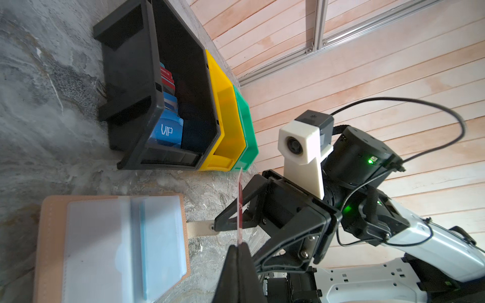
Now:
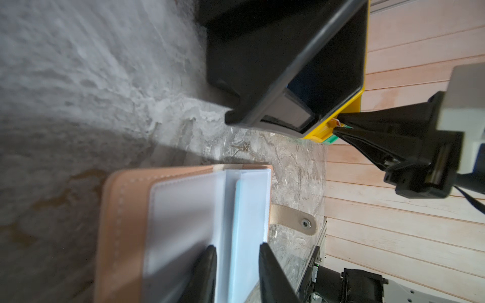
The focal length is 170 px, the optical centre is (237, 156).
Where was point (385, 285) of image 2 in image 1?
[315, 273]
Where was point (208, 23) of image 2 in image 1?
[106, 119]
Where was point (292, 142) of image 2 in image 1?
[205, 175]
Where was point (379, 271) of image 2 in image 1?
[327, 268]
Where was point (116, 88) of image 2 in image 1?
[45, 163]
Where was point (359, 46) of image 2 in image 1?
[212, 112]
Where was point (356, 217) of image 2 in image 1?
hidden
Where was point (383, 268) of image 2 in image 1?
[328, 264]
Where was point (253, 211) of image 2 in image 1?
[161, 225]
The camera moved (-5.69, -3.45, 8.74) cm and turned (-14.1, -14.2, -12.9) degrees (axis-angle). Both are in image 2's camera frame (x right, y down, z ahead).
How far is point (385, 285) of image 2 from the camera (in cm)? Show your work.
Same point in image 1: (315, 273)
Lens distortion: small, but non-square pixels can throw off triangulation
Estimated depth ≈ 34.7 cm
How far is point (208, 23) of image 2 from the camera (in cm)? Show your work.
Same point in image 1: (106, 119)
Lens distortion: small, but non-square pixels can throw off triangulation
Estimated depth ≈ 9.0 cm
